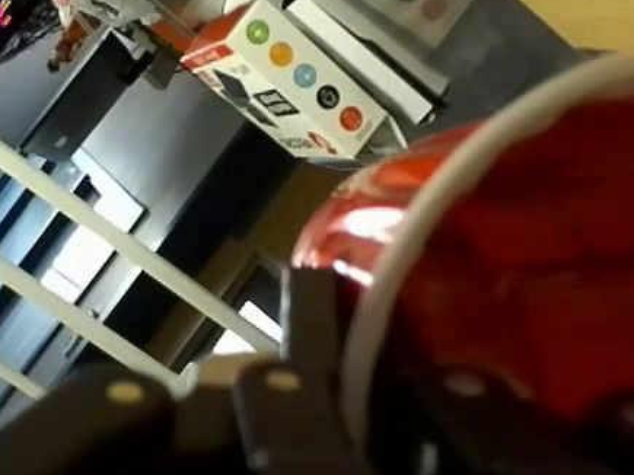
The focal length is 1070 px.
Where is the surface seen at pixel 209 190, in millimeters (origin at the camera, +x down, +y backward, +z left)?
(-88, -1973, 201)

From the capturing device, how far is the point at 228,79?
3.172 ft

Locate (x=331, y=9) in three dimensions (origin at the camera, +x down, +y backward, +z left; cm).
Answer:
(-19.0, -90.5, -1.0)

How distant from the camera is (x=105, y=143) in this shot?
2.514 m

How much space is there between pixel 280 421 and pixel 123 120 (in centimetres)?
246.1

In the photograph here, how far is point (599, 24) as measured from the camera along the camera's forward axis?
1.806 ft

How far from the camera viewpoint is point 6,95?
404.9 cm

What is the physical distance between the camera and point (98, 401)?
117 millimetres

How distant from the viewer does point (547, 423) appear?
5.06 inches

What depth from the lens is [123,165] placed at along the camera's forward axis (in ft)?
7.810

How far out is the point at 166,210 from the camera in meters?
2.057

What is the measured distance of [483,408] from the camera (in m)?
0.129

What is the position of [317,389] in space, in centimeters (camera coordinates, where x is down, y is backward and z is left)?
(1.8, -12.8, 0.0)

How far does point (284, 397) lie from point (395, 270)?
0.082ft
